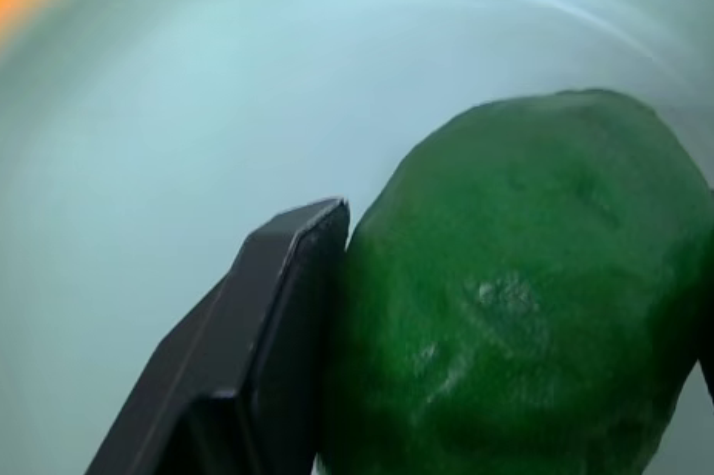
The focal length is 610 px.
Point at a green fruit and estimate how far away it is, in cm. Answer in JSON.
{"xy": [526, 310], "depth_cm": 6.6}
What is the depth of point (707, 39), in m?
0.128
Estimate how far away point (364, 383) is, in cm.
7.1
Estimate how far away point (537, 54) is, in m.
0.136
